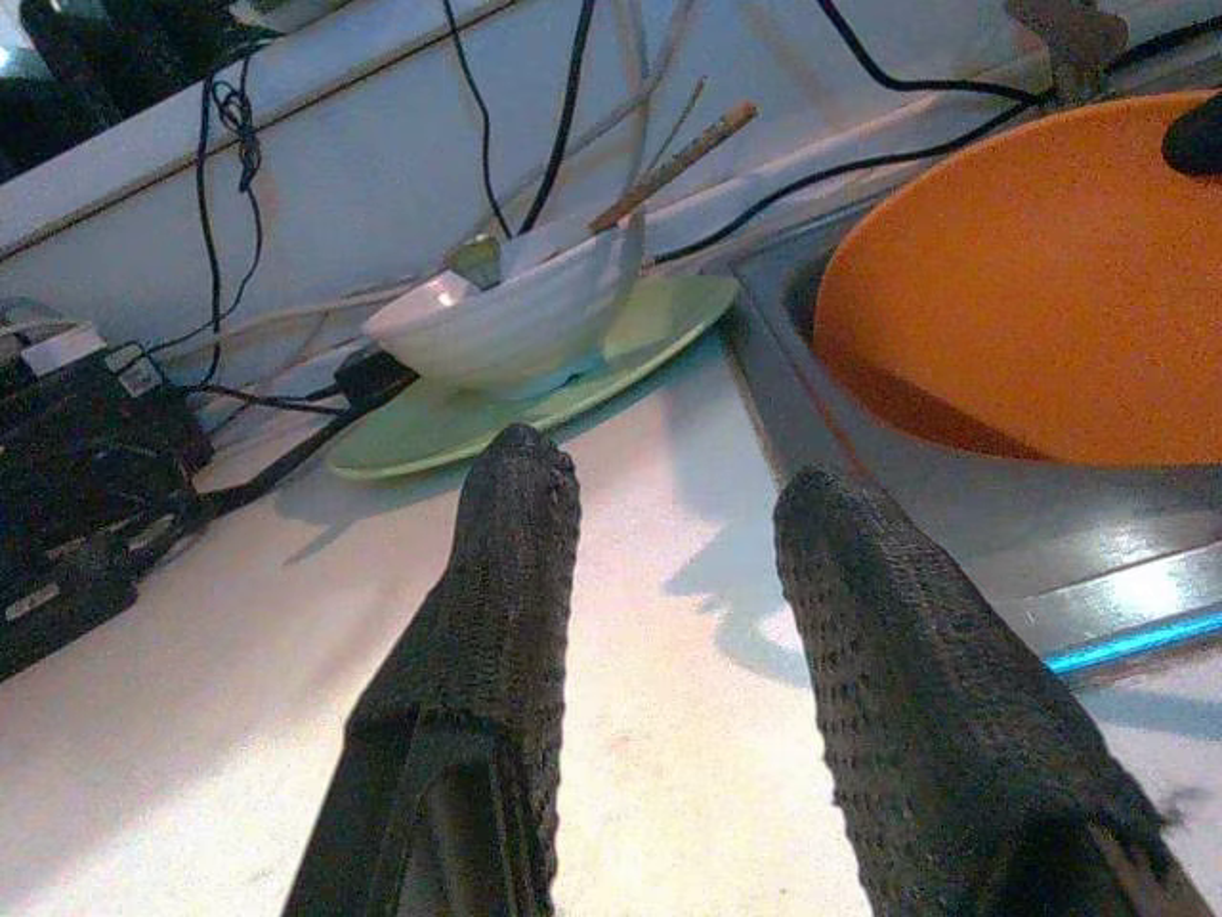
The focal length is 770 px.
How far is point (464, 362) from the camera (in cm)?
35.4
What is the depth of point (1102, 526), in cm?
16.1
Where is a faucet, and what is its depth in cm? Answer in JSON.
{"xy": [1083, 37], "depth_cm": 41.8}
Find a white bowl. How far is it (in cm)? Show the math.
Location: (516, 339)
Edge pixels: (401, 362), (629, 291)
Size in pixels = √((629 - 401)² + (362 - 291)²) = 239 px
True size ≈ 11.4 cm
Distance = focal length × true size / size in pixels = 770 × 11.4 / 239 = 36.7 cm
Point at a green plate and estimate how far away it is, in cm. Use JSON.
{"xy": [434, 425], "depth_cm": 40.3}
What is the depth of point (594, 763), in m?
0.17
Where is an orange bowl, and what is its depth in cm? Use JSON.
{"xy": [1024, 306], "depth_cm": 29.9}
